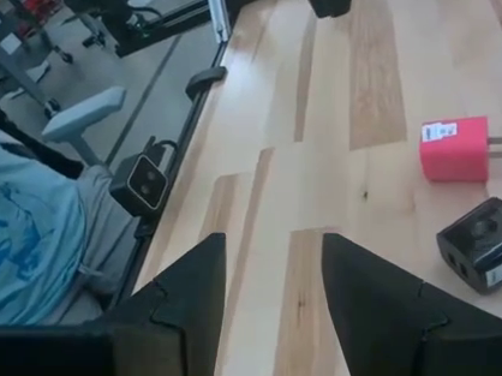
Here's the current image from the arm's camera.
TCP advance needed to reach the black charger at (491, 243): 7.7 cm
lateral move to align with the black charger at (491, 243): right by 11.8 cm
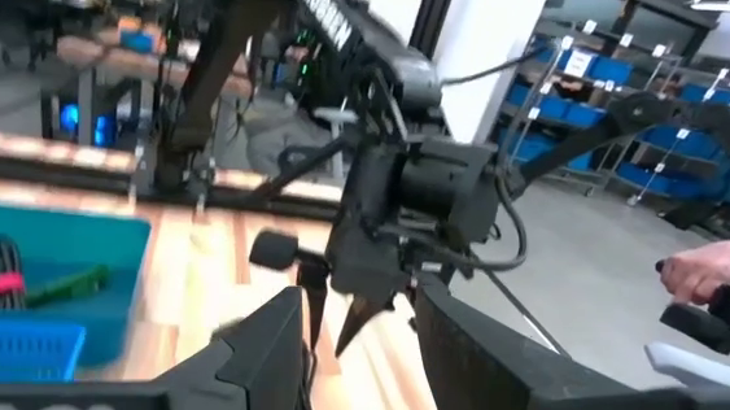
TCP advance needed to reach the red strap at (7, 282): 26.0 cm
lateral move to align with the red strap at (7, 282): left by 31.6 cm
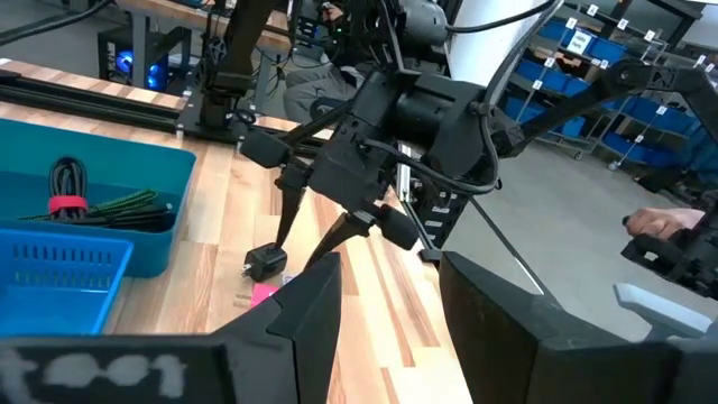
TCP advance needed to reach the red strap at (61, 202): 26.2 cm
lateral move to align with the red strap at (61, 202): left by 33.0 cm
